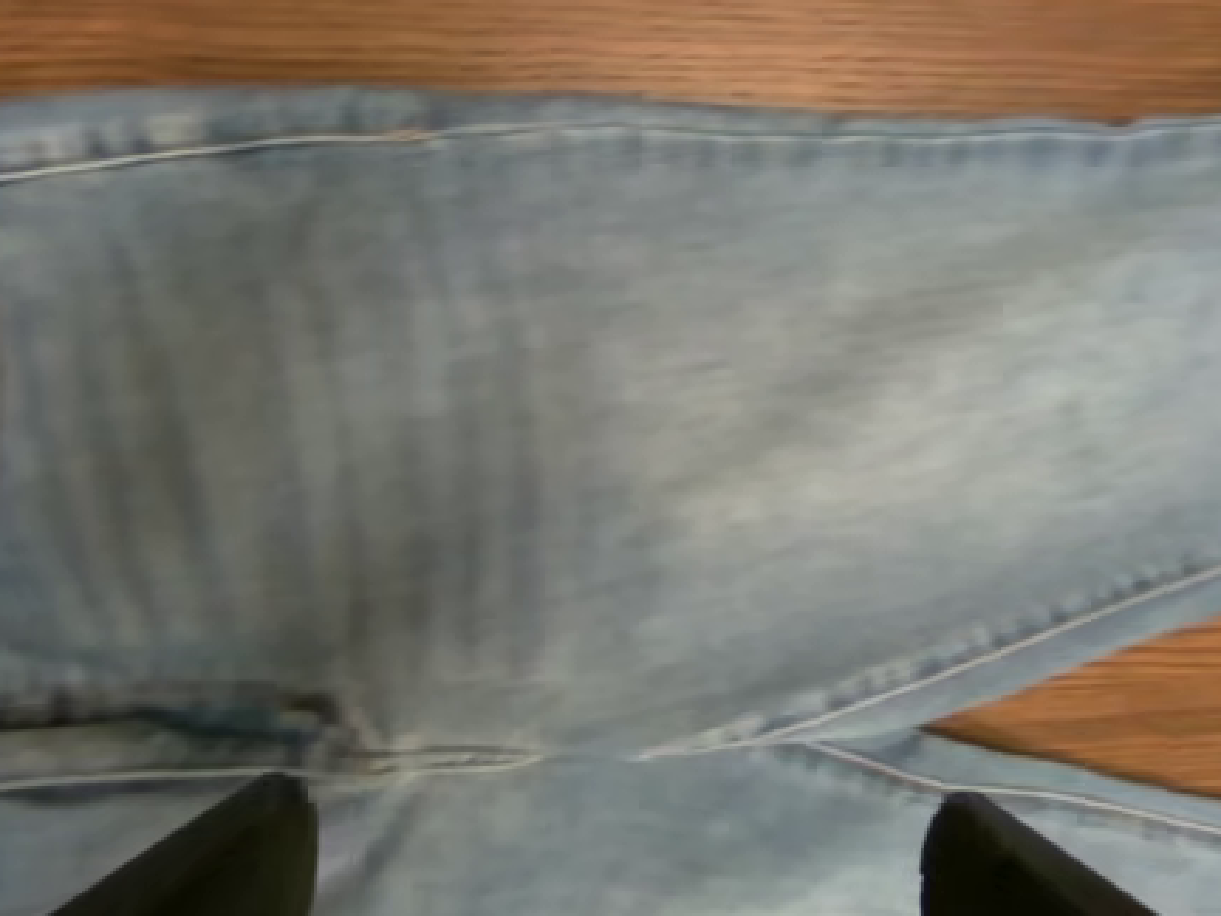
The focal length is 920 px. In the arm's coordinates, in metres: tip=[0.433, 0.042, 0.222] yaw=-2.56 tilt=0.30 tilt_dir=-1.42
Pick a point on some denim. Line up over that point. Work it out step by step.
Denim: at (501, 459)
Going straight down, the gripper lands at: (539, 477)
Error right in the picture: about -0.014 m
Error up in the picture: about 0.007 m
Picture right, in the arm's axes = (cos(yaw), sin(yaw)) = (cos(-2.56), sin(-2.56)) = (-0.836, -0.549)
Picture up, in the arm's axes = (-sin(yaw), cos(yaw)) = (0.549, -0.836)
Move = error right * picture right + error up * picture up = -0.014 * (-0.836, -0.549) + 0.007 * (0.549, -0.836) = (0.016, 0.002) m
New position = tip + move = (0.433, 0.042) + (0.016, 0.002) = (0.449, 0.044) m
Length of the move = sqrt(0.016^2 + 0.002^2) = 0.016 m
Lined up before the move (within 0.02 m)? 0.016 < 0.02, so yes
